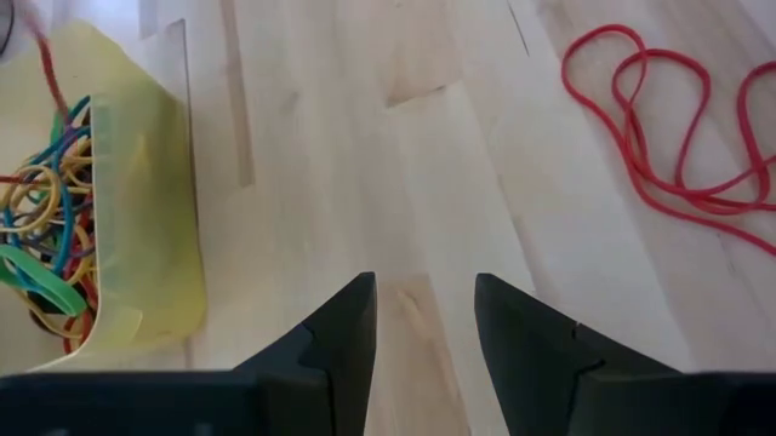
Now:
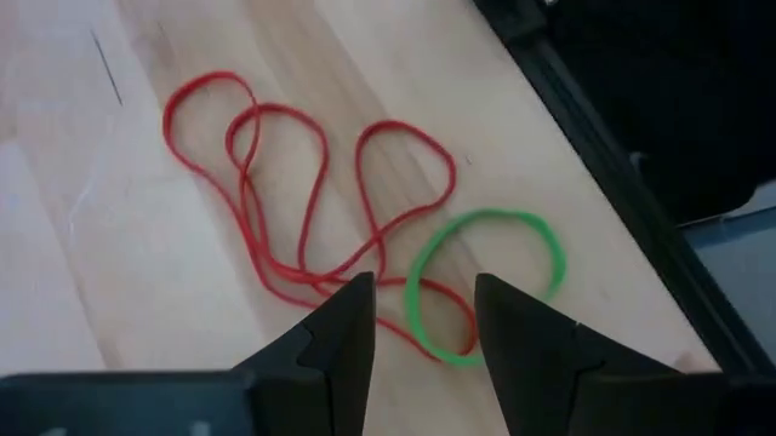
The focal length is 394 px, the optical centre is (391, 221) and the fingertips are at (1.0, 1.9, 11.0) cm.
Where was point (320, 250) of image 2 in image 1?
[697, 173]
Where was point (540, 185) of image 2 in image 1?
out of view
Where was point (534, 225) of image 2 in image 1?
out of view
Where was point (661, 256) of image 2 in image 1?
out of view
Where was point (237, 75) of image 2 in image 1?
[625, 28]
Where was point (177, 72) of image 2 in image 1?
[572, 29]
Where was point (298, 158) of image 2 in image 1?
[678, 95]
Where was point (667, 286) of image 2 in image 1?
out of view
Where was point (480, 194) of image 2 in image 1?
out of view
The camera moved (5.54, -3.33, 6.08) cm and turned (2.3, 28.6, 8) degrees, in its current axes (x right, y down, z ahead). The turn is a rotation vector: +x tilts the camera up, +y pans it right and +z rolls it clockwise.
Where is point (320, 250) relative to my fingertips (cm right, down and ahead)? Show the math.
In image 1: (697, 173)
Lens distortion: small
Corrected for the turn = (697, 173) rotated by (-2.3, -28.6, -8) degrees = (449, 176)
Shift in x = 449 − 320 = 129 px
Pixels from centre = 449 − 391 = 58 px
Depth = (focal length × move right − pixels from centre × move ahead) / shift = (394 × 5.54 − 58 × 6.08) / 129 = (2182.76 − 352.64) / 129 = 1830.12 / 129 = 14.2 cm
Right of the camera = (x − centre x) × depth / focal length = (320 − 391) × 14.2 / 394 = -2.6 cm
Down from the camera = (y − centre y) × depth / focal length = (250 − 221) × 14.2 / 394 = 1.0 cm
Offset = (right, down, depth) − fingertips = (-2.6, 1.0, 14.2) − (1.0, 1.9, 11.0) = (-3.6, -0.9, 3.2) cm
Is that point where the fingertips would close? no
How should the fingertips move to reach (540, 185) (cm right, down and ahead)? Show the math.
In image 1: out of view, so can't triangulate
Depth ≈ 15.8 cm
Right of the camera = (x − centre x) × depth / focal length = (540 − 391) × 15.8 / 394 = 6.0 cm
Down from the camera = (y − centre y) × depth / focal length = (185 − 221) × 15.8 / 394 = -1.4 cm
Offset = (right, down, depth) − fingertips = (6.0, -1.4, 15.8) − (1.0, 1.9, 11.0) = (5.0, -3.3, 4.8) cm
Is that point where the fingertips would close? no
